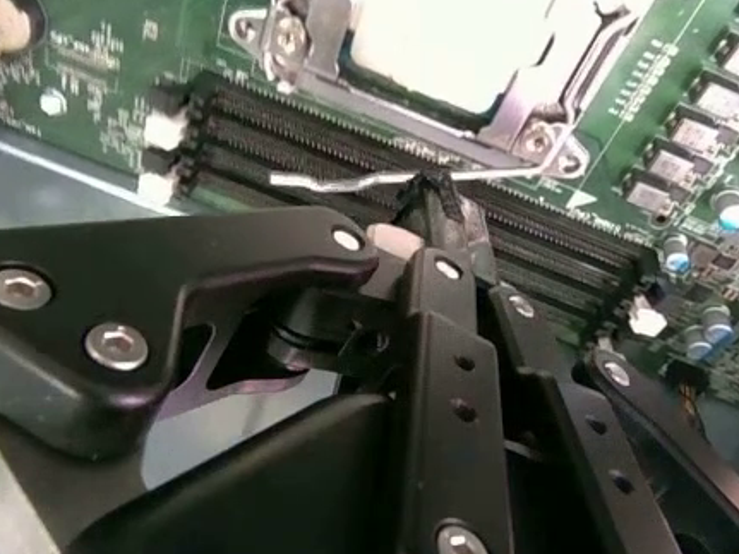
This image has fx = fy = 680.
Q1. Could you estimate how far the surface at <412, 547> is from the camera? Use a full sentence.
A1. The range from the camera to the surface at <412, 547> is 2.5 inches.

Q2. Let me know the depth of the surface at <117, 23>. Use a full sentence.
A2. The estimated depth of the surface at <117, 23> from the camera is 7.4 inches.

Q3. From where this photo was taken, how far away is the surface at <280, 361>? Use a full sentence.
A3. Looking through the camera, the surface at <280, 361> is about 4.5 inches away.

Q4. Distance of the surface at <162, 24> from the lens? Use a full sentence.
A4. The depth at the surface at <162, 24> is 7.3 inches.

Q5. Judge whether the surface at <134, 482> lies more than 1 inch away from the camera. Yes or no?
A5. Yes

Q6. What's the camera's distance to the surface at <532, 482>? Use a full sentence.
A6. The distance from the camera to the surface at <532, 482> is 3.5 inches.

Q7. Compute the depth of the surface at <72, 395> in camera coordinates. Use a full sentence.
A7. From the lens, the surface at <72, 395> is about 2.7 inches away.

